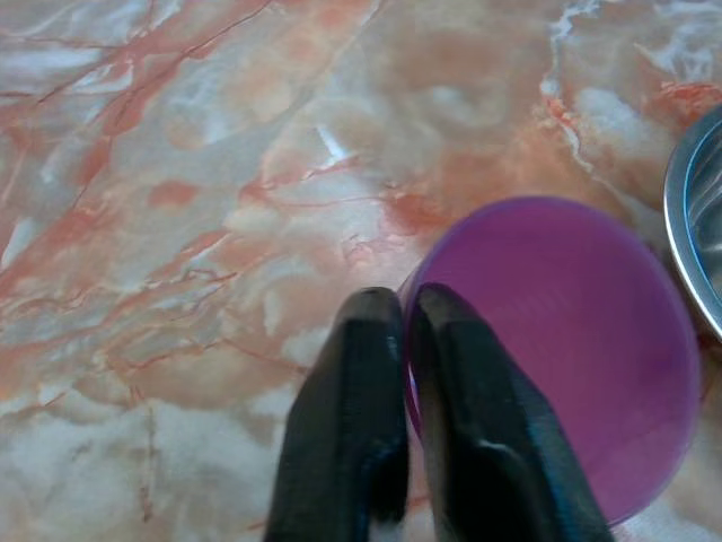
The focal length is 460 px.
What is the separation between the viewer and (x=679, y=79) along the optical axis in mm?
267

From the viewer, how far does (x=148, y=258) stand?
8.90 inches

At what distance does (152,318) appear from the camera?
0.690 feet

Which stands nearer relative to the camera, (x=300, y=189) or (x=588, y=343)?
(x=588, y=343)

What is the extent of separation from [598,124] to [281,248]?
0.617 feet

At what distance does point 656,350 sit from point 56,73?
364 mm

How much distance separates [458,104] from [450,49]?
5.0cm

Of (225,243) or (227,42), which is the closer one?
(225,243)

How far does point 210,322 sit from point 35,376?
0.079 m

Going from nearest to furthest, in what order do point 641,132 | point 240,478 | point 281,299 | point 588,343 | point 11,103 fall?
point 588,343 < point 240,478 < point 281,299 < point 641,132 < point 11,103

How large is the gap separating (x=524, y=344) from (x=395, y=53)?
0.218 meters

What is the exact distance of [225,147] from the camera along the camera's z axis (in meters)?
0.258

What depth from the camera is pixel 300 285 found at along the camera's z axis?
21.5cm

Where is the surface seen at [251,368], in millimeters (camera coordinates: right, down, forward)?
(-49, 43, 197)

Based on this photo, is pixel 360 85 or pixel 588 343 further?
pixel 360 85

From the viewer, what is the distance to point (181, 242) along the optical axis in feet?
0.753

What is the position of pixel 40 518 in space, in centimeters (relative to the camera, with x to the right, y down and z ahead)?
(-12.4, 9.7, 17.4)

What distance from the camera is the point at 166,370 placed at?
199 millimetres

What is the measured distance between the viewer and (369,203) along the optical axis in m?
0.234

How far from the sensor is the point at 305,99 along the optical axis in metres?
0.273

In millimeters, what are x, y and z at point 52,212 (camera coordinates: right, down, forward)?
(-167, -30, 244)

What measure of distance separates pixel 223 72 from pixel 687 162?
0.258 metres

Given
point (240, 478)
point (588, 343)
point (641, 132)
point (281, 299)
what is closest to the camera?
point (588, 343)
